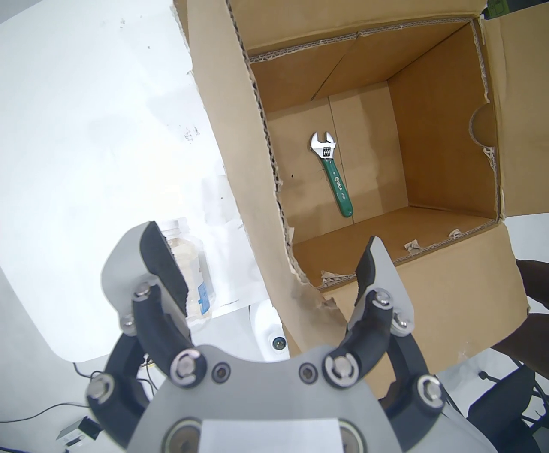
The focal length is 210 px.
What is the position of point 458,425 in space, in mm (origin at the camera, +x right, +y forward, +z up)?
(375, 341, -384)

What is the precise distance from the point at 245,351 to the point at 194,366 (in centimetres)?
114.3

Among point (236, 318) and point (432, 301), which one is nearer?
point (432, 301)

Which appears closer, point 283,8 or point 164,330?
point 164,330

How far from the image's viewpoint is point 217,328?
1.009 m

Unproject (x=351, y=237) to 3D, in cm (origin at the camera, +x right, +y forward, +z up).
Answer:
(13.5, 32.8, -1.4)

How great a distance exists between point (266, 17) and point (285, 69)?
0.060 meters

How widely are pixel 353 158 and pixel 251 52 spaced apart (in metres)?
0.247

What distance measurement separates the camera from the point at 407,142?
34.0cm

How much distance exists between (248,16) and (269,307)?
72.3 centimetres

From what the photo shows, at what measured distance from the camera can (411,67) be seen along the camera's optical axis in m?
0.282

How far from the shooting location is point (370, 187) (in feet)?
1.210

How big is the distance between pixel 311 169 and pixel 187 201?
21.9 centimetres

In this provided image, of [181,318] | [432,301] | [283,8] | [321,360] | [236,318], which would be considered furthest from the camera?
[236,318]

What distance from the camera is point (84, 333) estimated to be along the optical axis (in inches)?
14.08

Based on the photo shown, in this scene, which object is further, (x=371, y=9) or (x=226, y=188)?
(x=226, y=188)

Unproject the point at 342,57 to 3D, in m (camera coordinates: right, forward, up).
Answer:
(0.084, 0.217, 0.189)

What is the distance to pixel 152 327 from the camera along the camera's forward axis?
7.0cm

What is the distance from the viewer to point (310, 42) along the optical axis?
0.181 metres

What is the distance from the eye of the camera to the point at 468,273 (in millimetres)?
212

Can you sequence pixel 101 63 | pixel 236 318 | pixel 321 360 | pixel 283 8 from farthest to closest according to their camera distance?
pixel 236 318, pixel 101 63, pixel 283 8, pixel 321 360

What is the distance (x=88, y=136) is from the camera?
0.306 meters

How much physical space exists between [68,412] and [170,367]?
5.741 ft
